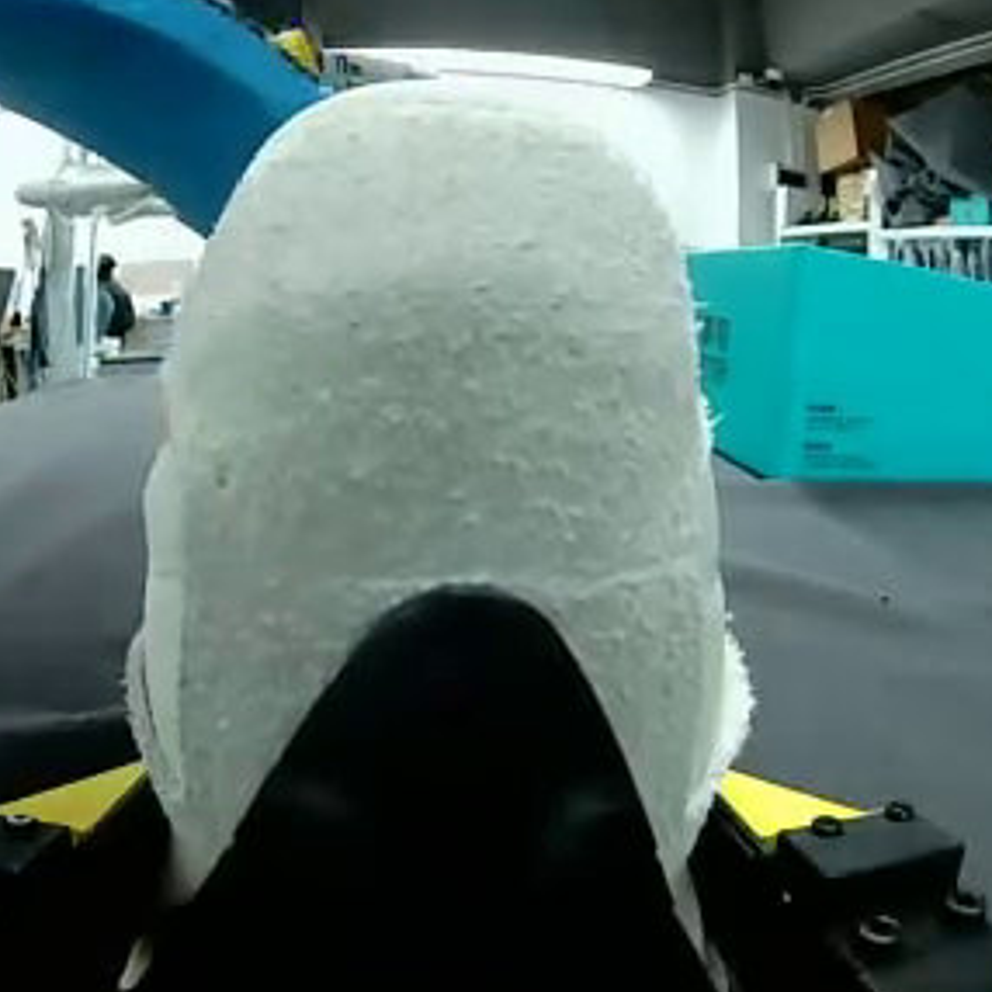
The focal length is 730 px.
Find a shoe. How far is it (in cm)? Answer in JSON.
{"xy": [431, 417], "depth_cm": 7.0}
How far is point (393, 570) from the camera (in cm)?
7.0
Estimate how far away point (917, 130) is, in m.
2.605
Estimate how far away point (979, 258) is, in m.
2.551
